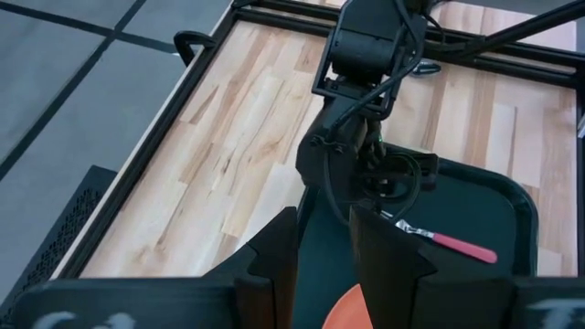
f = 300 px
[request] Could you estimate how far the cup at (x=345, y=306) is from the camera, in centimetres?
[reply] 41
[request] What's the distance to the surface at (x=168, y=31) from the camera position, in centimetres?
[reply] 197
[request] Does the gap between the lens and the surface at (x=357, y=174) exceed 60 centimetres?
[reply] No.
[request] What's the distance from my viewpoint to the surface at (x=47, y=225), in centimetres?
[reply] 139
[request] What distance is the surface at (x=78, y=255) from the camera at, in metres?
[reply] 0.49
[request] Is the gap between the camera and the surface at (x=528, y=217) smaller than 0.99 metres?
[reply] Yes.
